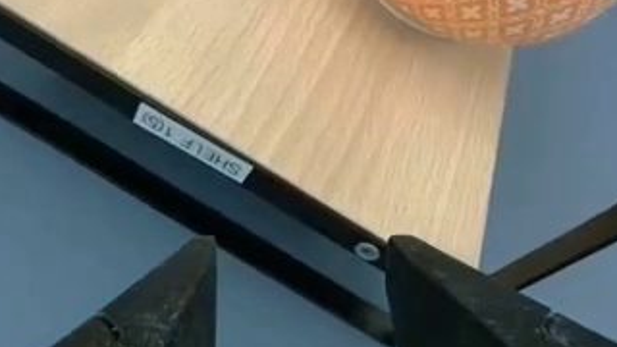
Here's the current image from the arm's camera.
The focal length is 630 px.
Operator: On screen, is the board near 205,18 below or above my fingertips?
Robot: above
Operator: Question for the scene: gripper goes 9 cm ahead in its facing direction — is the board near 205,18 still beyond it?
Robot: yes
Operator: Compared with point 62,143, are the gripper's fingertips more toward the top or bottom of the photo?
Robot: bottom
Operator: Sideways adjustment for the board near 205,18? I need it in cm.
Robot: left: 2.4 cm
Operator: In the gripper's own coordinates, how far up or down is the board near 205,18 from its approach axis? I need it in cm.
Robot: up: 2.9 cm
